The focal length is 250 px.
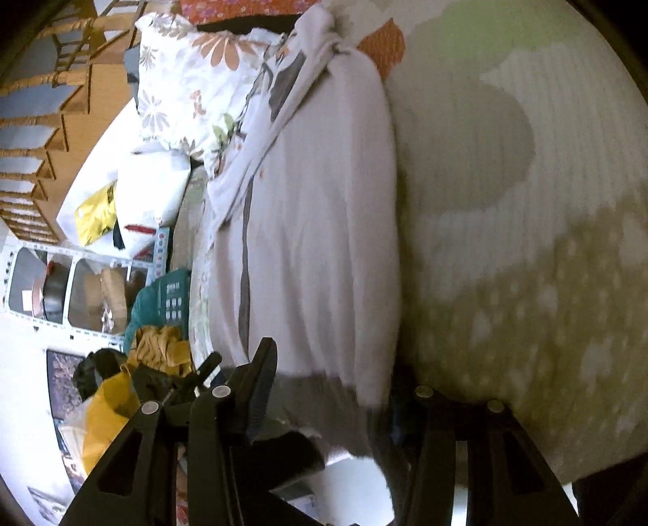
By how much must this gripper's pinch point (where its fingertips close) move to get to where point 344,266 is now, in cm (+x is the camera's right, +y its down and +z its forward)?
(1.2, -4.3, 0.1)

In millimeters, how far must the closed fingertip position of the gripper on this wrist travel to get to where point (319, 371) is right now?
33

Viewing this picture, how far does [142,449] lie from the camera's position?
4.6 cm

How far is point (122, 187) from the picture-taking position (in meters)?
0.68

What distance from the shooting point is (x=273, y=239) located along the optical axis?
20.9 cm

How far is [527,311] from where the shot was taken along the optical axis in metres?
0.06

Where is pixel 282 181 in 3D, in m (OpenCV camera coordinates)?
(-0.033, -0.087, 0.207)

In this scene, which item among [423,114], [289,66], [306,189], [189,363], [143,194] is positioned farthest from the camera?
[143,194]

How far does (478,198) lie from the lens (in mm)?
74

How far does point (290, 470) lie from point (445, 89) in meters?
0.58

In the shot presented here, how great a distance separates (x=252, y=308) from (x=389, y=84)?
0.22 m

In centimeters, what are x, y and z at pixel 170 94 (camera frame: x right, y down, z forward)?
(-37.4, -46.3, 41.0)

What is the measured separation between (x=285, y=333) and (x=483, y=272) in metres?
0.14

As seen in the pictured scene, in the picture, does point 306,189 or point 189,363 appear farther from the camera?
point 189,363

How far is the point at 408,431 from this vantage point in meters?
0.07

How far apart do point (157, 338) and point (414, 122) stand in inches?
30.25

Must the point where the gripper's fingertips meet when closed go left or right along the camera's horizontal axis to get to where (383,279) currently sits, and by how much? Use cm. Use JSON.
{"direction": "right", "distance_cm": 2.5}

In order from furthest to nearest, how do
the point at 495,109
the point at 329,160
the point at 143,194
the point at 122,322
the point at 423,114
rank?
the point at 122,322 → the point at 143,194 → the point at 329,160 → the point at 423,114 → the point at 495,109

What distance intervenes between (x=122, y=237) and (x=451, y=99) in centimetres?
105.4

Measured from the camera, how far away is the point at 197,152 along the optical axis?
1.902 ft

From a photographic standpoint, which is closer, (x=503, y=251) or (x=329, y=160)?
(x=503, y=251)

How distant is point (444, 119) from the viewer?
81 millimetres

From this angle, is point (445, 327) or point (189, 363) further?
point (189, 363)

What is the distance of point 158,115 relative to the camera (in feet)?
1.57

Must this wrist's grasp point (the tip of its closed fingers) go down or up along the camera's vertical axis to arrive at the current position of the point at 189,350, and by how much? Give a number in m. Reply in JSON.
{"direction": "down", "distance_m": 0.162}

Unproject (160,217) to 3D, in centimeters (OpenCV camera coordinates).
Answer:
(-61.2, -23.5, 79.5)

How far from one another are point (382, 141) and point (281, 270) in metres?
0.12
